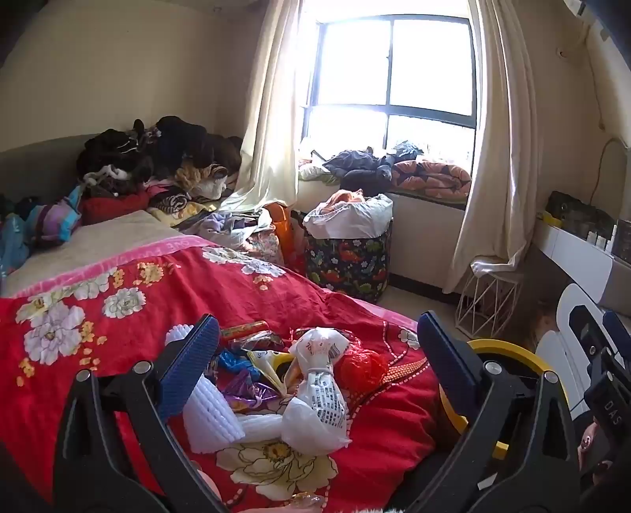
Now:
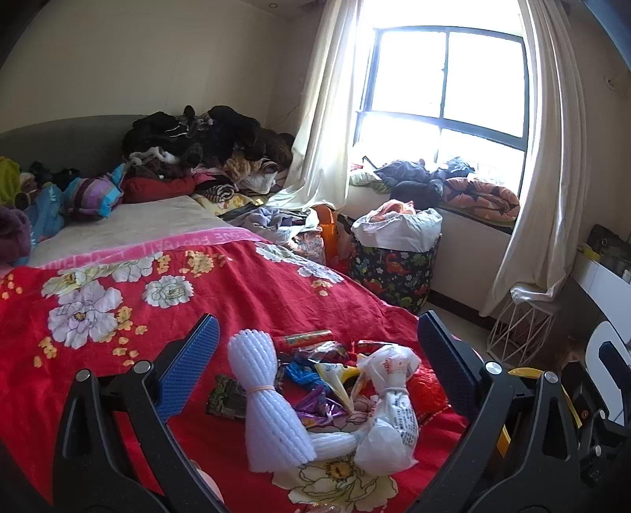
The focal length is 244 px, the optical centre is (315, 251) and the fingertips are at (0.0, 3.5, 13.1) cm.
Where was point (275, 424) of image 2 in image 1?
[202, 405]
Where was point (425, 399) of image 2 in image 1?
[358, 379]
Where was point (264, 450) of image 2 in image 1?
[198, 430]
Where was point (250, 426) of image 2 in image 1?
[185, 410]
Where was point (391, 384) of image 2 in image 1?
[313, 365]
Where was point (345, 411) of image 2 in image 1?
[278, 394]
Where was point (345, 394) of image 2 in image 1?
[276, 378]
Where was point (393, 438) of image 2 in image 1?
[308, 416]
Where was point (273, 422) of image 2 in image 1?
[200, 403]
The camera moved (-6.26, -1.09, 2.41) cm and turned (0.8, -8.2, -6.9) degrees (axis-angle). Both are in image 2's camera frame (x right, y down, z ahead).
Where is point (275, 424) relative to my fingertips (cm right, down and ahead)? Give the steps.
Match in image 1: (202, 405)
Lens distortion: too large to triangulate
Depth ~ 16.3 cm
Right of the camera ~ -3.3 cm
Down from the camera ~ 14.4 cm
Offset = (right, down, depth) - fingertips = (-3.3, 14.4, 16.3) - (0.0, 3.5, 13.1) = (-3.3, 10.9, 3.2) cm
Would the fingertips close on that exact spot? no
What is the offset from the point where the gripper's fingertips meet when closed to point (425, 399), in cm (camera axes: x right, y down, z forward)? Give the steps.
Match in image 1: (358, 379)
Lens distortion: too large to triangulate
Depth ~ 22.7 cm
Right of the camera ~ 13.1 cm
Down from the camera ~ 17.6 cm
Offset = (right, down, depth) - fingertips = (13.1, 17.6, 22.7) - (0.0, 3.5, 13.1) = (13.1, 14.1, 9.6) cm
Would the fingertips close on that exact spot? no
